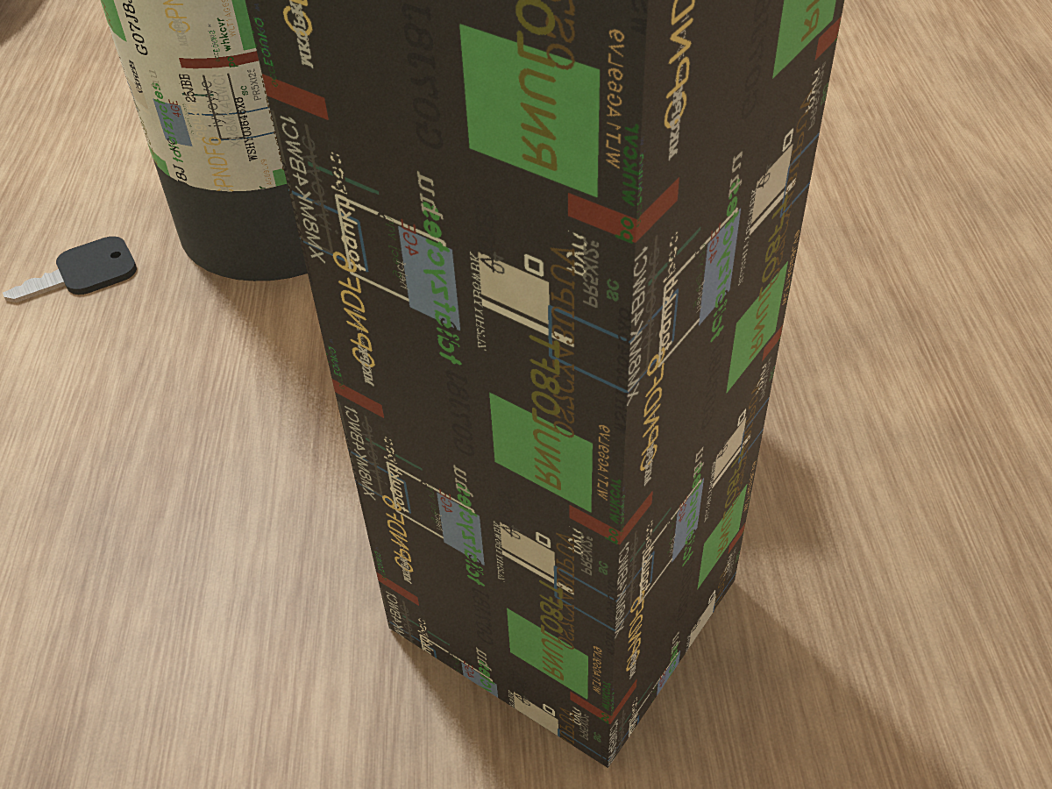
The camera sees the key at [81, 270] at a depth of 40.3 cm.
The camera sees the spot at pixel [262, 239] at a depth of 38.6 cm.
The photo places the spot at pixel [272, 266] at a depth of 39.5 cm.
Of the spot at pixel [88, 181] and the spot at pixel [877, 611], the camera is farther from the spot at pixel [88, 181].
